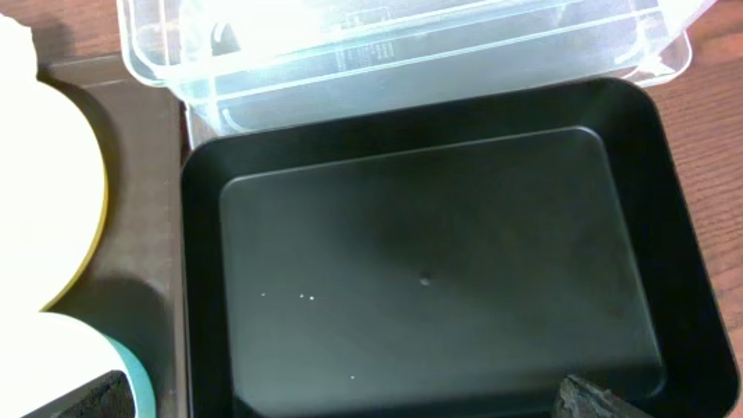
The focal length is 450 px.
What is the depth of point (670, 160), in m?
0.237
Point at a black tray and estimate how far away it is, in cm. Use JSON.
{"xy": [442, 252], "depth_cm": 27.8}
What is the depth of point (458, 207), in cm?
28.3
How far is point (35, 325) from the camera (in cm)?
24.5
